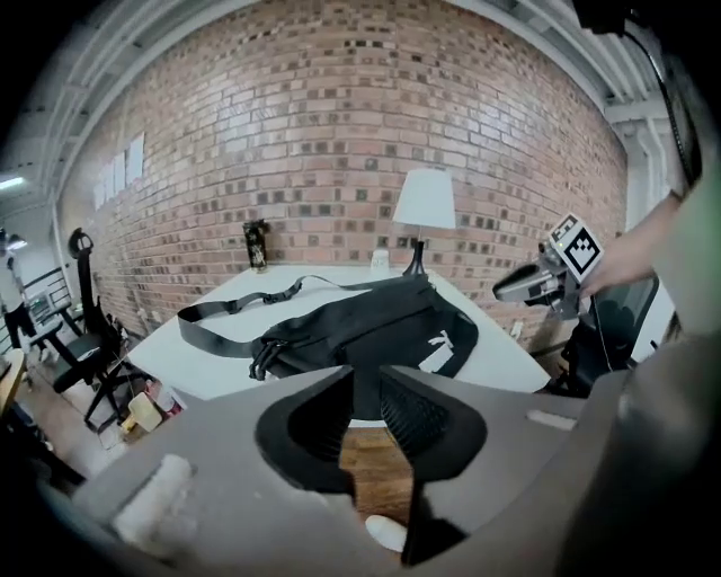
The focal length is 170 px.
Depth check: which is nearer the camera, the bag seen at (372, 327) or the surface at (453, 318)?
Answer:
bag seen at (372, 327)
So how far away from us is the surface at (486, 264) in this picture? (in mm) Number only.
Answer:
721
Which of the surface at (212, 282) and the surface at (335, 329) is the camera farther from?
Answer:
surface at (212, 282)
